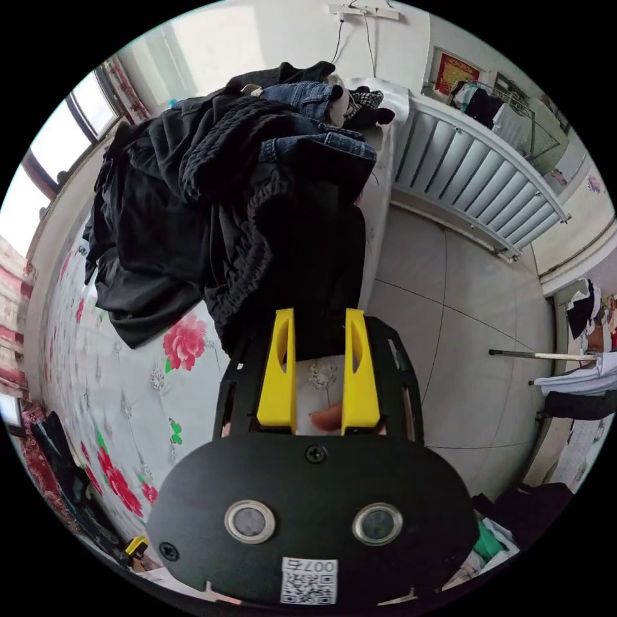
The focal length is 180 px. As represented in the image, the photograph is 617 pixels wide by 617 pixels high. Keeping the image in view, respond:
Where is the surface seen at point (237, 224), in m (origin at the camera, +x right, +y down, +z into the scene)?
(-0.074, -0.094, 0.166)

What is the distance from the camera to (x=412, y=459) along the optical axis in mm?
39

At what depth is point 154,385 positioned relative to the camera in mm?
214

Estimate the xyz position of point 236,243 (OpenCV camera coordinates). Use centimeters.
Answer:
(-7.6, -7.5, 17.2)

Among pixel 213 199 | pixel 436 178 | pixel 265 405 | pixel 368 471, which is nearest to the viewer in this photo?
pixel 368 471

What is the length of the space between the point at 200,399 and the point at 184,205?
0.271m

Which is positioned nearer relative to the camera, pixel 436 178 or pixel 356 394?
pixel 356 394

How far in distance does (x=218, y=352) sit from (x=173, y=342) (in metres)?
0.087

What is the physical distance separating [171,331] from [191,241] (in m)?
0.141

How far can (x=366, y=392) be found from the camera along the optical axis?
67mm

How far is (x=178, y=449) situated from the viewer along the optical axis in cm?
18.7

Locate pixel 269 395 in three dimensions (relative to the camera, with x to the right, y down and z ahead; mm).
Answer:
(-16, 32, 67)

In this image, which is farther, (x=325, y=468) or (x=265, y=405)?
(x=265, y=405)

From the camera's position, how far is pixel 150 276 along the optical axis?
0.242m

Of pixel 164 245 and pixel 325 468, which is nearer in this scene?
pixel 325 468

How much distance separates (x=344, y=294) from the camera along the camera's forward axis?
17.3 cm

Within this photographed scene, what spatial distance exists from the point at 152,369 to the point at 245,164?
0.320 metres

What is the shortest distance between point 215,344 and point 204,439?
140 millimetres

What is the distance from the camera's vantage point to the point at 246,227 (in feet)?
0.531

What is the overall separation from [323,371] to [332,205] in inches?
6.98

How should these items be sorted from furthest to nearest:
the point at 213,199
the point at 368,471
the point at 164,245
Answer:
the point at 164,245 > the point at 213,199 > the point at 368,471

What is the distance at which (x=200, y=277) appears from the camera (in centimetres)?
20.8

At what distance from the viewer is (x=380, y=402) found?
0.206 ft
